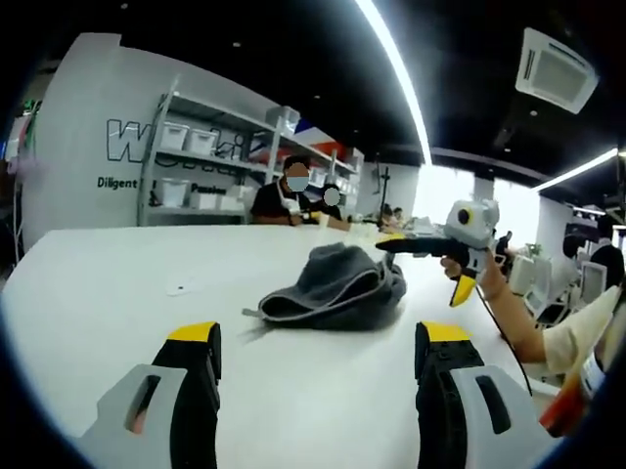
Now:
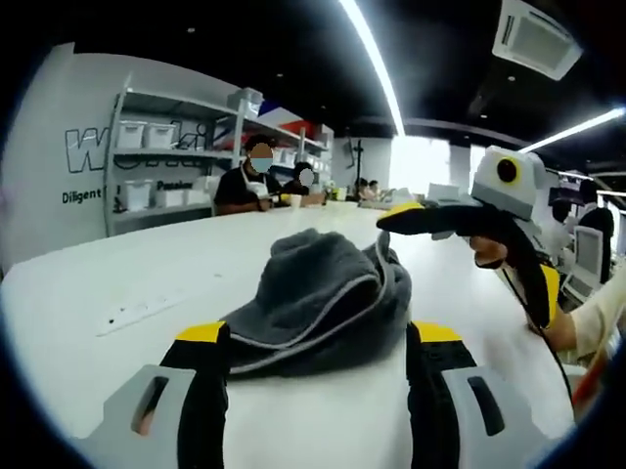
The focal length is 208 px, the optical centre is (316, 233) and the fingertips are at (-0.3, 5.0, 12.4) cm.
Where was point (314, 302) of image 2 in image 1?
[338, 285]
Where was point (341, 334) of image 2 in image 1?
[352, 304]
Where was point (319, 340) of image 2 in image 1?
[338, 305]
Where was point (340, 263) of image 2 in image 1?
[357, 263]
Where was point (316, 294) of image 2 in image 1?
[339, 280]
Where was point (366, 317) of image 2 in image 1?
[368, 297]
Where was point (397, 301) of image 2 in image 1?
[392, 293]
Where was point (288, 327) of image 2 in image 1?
[319, 299]
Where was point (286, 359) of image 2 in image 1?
[316, 314]
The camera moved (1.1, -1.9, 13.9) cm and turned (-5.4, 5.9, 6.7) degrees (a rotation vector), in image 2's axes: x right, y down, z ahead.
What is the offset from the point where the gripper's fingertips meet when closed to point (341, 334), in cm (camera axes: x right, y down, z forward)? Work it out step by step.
Same point in image 1: (352, 304)
Lens distortion: too large to triangulate
Estimated depth ~ 17.0 cm
Right of the camera ~ 2.3 cm
Down from the camera ~ 9.1 cm
Offset = (right, down, depth) - fingertips = (2.3, 9.1, 17.0) - (-0.3, 5.0, 12.4) = (2.6, 4.1, 4.6) cm
If I closed now, would that point be between the fingertips? no
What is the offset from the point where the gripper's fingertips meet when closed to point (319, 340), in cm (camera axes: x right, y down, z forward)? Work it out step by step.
Same point in image 1: (338, 305)
Lens distortion: too large to triangulate
Estimated depth ~ 16.4 cm
Right of the camera ~ 0.2 cm
Down from the camera ~ 9.3 cm
Offset = (right, down, depth) - fingertips = (0.2, 9.3, 16.4) - (-0.3, 5.0, 12.4) = (0.5, 4.3, 4.0) cm
If I closed now, would that point be between the fingertips? no
